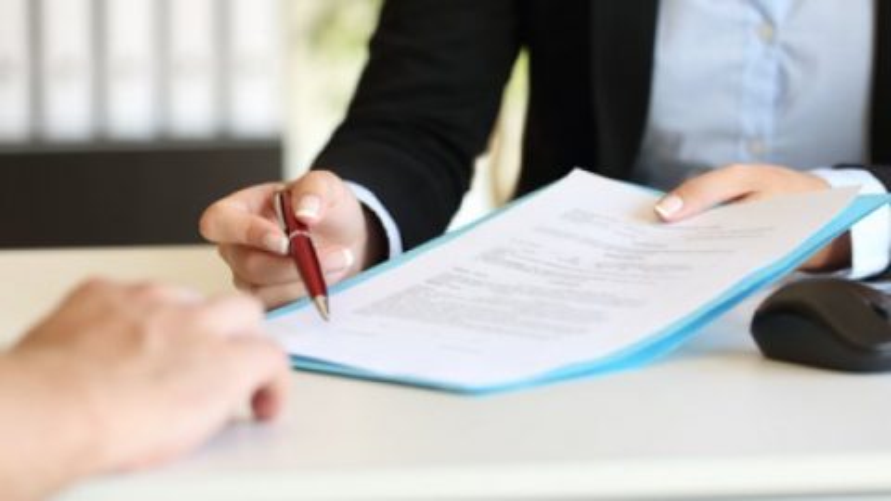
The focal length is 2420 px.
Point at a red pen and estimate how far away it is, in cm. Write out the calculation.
Pixel: (303, 253)
Endpoints: (279, 192), (327, 318)
Span in pixels = sqrt((327 - 279)^2 + (318 - 192)^2) = 135 px
Actual span ≈ 8.4 cm
Depth = focal length * actual span / span in pixels = 2420 * 8.4 / 135 = 150.6 cm
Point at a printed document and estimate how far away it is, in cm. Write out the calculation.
Pixel: (546, 282)
Endpoints: (290, 349), (852, 199)
Span in pixels = sqrt((852 - 290)^2 + (349 - 199)^2) = 582 px
Actual span ≈ 34.8 cm
Depth = focal length * actual span / span in pixels = 2420 * 34.8 / 582 = 144.7 cm
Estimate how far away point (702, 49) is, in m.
2.00
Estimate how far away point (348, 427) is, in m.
1.24
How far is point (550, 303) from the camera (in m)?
1.43
